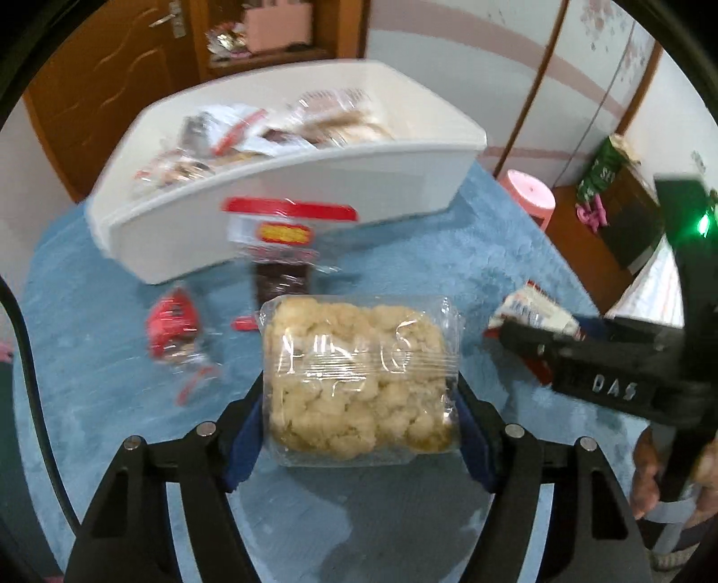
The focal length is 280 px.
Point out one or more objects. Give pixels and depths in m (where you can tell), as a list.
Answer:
- loose red packets (175, 323): 0.148 m
- green lamp (703, 223)
- white bin (314, 193): 0.173 m
- blue counter cover (112, 359)
- pale puffed-snack bag (359, 372): 0.099 m

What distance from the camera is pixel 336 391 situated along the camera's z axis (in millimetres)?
96

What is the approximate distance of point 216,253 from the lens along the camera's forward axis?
188 millimetres

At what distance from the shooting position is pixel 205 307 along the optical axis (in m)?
0.18

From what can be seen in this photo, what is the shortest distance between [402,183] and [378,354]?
5.71 inches

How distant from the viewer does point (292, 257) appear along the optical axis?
0.16 metres

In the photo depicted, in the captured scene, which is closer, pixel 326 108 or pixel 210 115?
pixel 210 115

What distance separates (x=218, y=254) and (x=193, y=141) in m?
0.13

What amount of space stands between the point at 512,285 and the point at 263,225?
200 mm

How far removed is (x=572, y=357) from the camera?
85mm

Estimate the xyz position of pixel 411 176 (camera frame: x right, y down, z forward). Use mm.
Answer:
(41, -95, 188)

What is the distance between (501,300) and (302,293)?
0.15 metres

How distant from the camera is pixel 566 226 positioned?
1.31 meters

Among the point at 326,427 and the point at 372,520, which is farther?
the point at 372,520

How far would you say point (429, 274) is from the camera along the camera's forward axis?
20.9cm

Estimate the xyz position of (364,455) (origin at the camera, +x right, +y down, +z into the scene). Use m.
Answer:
(0.003, 0.056, 0.091)

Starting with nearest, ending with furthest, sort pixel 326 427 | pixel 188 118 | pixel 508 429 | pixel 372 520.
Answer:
pixel 508 429 → pixel 326 427 → pixel 372 520 → pixel 188 118

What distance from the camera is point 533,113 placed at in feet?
2.56
